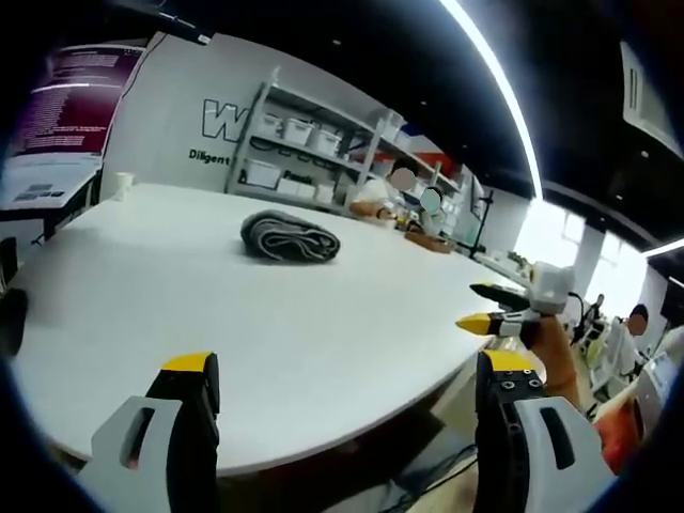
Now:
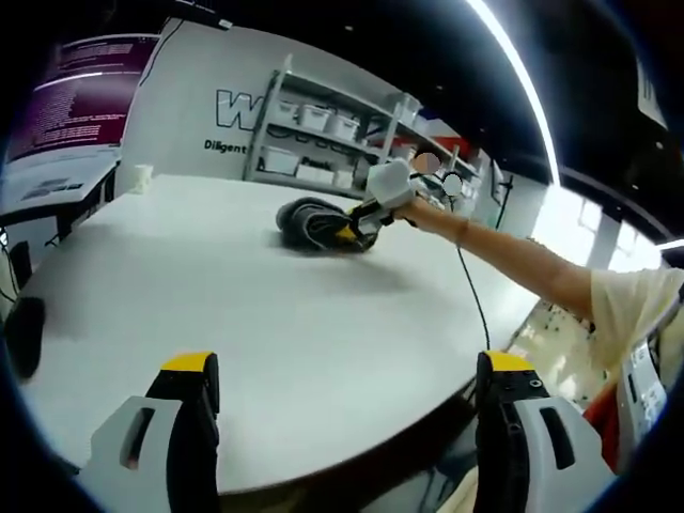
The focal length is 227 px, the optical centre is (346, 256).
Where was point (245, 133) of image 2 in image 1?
[229, 144]
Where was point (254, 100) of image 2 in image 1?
[240, 112]
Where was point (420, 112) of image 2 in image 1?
[403, 128]
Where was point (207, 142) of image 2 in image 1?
[192, 152]
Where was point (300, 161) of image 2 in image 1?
[282, 175]
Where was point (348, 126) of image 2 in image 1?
[331, 141]
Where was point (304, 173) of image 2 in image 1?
[285, 187]
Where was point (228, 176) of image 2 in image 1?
[209, 188]
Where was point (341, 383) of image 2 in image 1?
[277, 389]
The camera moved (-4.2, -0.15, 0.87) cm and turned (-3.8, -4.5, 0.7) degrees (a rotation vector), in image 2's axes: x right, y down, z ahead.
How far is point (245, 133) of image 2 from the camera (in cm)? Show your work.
In image 1: (229, 144)
Lens distortion: too large to triangulate
Estimated depth ≈ 221.0 cm
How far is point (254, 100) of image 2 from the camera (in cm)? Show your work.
In image 1: (240, 112)
Lens distortion: too large to triangulate
Estimated depth ≈ 207.0 cm
